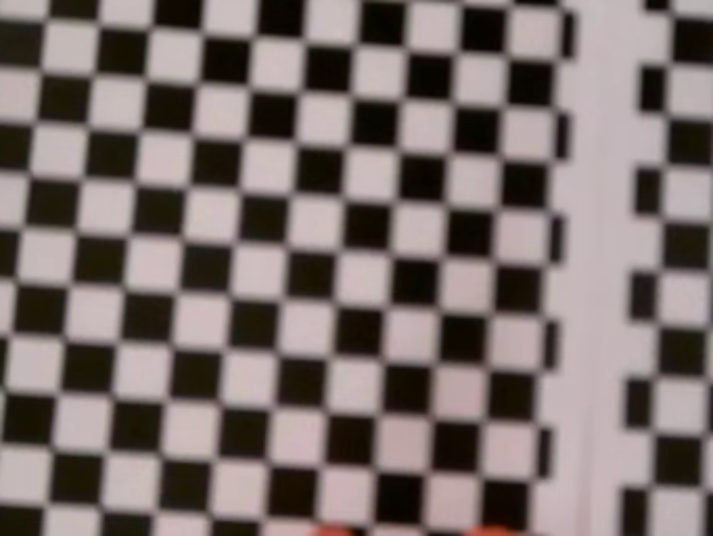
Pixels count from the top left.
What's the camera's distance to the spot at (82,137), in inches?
3.9 in or so.

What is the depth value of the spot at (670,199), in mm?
93 mm from the camera.

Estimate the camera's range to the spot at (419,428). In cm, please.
9.7 cm.

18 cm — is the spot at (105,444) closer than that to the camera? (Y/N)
Y

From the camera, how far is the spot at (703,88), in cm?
Roughly 9.2 cm from the viewpoint.

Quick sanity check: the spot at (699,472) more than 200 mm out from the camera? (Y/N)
N

